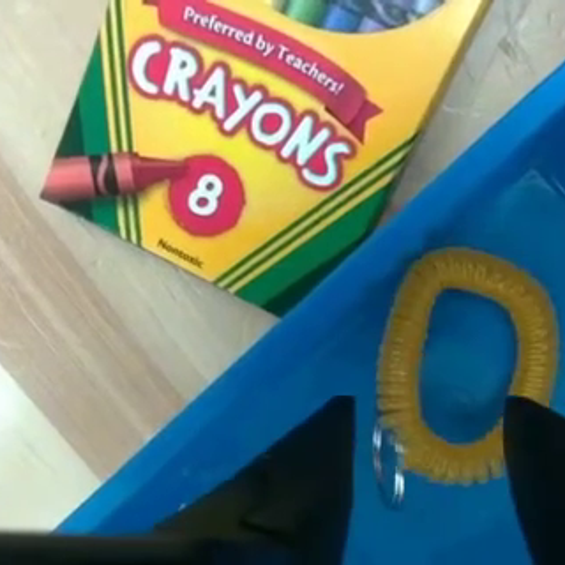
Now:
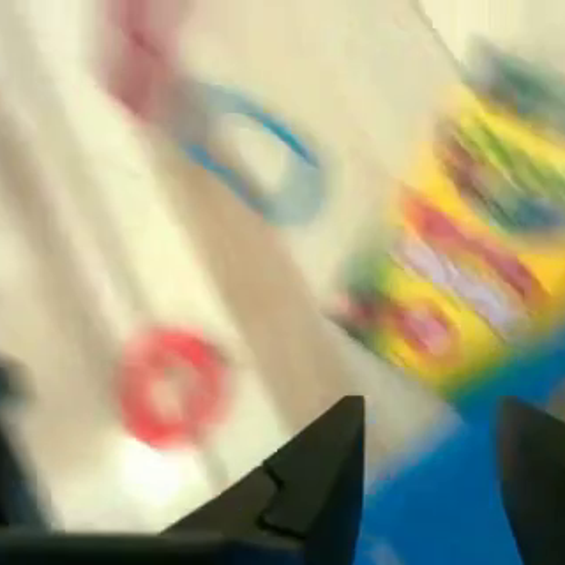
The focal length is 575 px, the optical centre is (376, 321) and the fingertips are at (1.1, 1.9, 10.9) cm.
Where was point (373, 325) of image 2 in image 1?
[117, 199]
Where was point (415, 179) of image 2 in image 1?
out of view
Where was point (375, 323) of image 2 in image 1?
[120, 197]
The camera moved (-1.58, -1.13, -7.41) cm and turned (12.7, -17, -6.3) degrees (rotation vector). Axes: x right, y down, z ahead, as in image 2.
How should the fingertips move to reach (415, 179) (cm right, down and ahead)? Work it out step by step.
Same point in image 1: out of view, so can't triangulate
Depth by eye ≈ 20.9 cm
Right of the camera = (x − centre x) × depth / focal length = (415 − 376) × 20.9 / 575 = 1.4 cm
Down from the camera = (y − centre y) × depth / focal length = (179 − 321) × 20.9 / 575 = -5.2 cm
From the fingertips = (right, down, depth) − fingertips = (1.4, -5.2, 20.9) − (1.1, 1.9, 10.9) = (0.3, -7.1, 10.0) cm
Would the fingertips close on that exact spot? no
